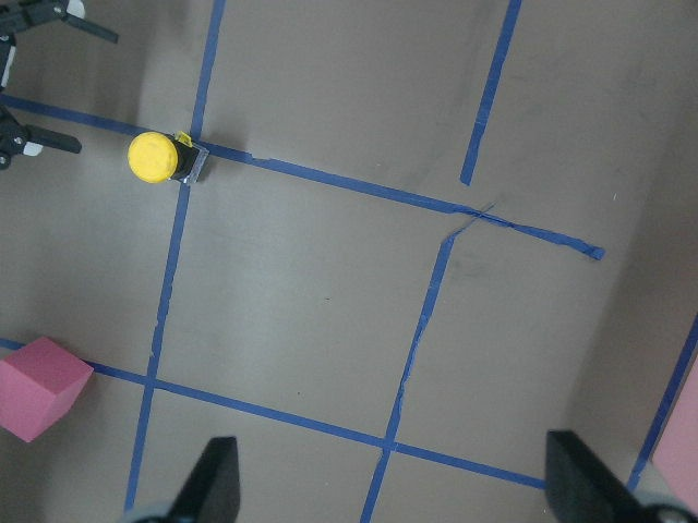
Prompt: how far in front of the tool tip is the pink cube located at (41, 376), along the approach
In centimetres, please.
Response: About 29.1 cm, forward only.

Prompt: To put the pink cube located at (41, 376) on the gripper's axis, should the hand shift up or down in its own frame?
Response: Shift down.

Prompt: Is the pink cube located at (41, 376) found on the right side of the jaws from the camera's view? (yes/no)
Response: no

